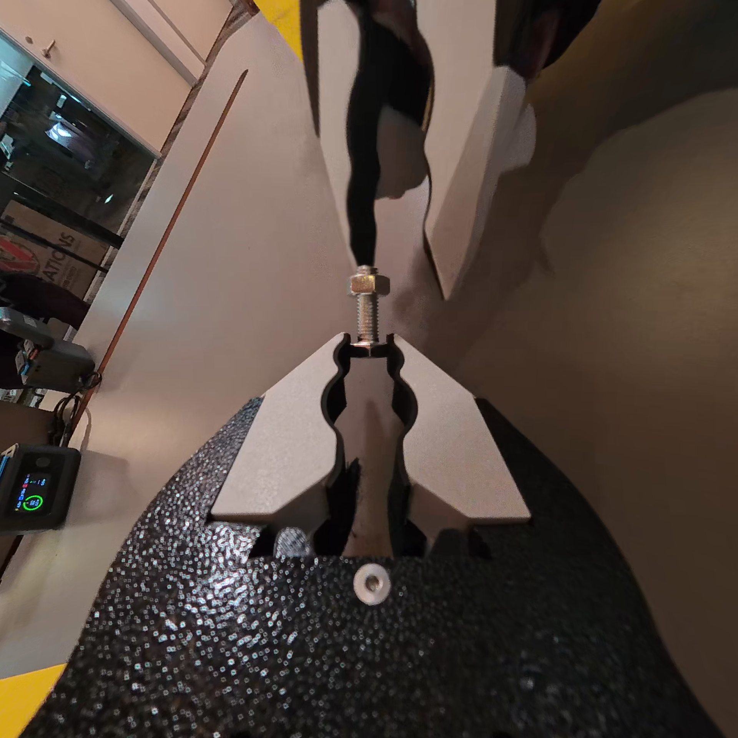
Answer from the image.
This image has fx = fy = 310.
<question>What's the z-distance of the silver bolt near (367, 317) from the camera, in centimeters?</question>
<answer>roughly 12 cm</answer>
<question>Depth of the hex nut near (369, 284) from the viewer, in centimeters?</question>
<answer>roughly 12 cm</answer>
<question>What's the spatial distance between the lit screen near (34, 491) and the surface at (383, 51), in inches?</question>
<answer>roughly 17 in</answer>
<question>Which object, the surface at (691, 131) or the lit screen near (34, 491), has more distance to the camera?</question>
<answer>the lit screen near (34, 491)</answer>
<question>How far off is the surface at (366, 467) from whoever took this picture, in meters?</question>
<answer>roughly 0.15 m</answer>
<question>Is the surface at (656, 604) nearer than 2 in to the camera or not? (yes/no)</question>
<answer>no</answer>
